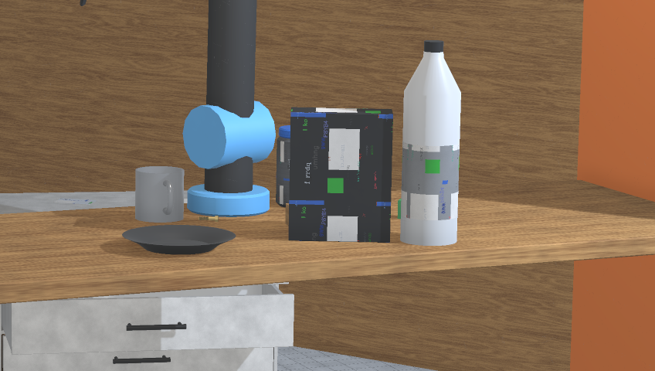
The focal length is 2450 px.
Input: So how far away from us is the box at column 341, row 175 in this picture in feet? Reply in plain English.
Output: Close to 12.3 feet.
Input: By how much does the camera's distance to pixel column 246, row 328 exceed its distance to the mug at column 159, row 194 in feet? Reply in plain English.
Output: By about 4.4 feet.
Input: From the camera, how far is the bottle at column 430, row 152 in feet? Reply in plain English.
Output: About 12.2 feet.
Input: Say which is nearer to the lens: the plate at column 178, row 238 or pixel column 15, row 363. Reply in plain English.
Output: That's the plate at column 178, row 238.
